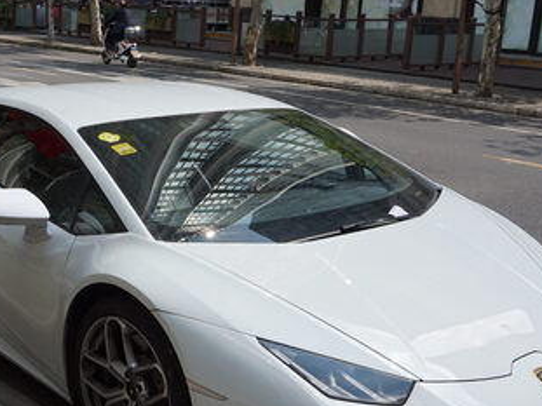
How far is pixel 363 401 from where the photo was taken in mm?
2668

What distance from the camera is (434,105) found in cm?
1789

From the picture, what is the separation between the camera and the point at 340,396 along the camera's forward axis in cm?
267

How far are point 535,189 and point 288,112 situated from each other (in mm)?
5456

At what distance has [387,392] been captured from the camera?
2703 mm

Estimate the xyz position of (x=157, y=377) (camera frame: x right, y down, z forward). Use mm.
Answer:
(-396, 609, 3059)

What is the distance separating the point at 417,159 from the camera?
1080 cm

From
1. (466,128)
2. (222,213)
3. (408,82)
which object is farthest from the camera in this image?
(408,82)

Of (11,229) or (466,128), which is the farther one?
(466,128)

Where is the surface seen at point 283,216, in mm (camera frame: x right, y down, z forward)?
(47, 57, 3552)

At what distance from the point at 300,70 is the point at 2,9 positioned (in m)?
19.0

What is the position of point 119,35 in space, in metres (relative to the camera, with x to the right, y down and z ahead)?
(-3.85, -4.23, 22.57)

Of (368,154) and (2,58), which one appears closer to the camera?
(368,154)

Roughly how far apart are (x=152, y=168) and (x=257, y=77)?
1846 centimetres

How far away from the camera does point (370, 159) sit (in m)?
4.37

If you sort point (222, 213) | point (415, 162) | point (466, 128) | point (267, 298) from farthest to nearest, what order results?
point (466, 128), point (415, 162), point (222, 213), point (267, 298)

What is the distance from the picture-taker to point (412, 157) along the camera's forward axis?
35.8 ft

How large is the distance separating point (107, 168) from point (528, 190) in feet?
21.3

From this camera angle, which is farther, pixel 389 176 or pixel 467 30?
pixel 467 30

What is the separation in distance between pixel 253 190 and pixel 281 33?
76.7ft

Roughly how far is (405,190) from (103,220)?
1462 millimetres

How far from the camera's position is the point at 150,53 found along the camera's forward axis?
1073 inches

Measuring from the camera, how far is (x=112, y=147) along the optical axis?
3.72 meters
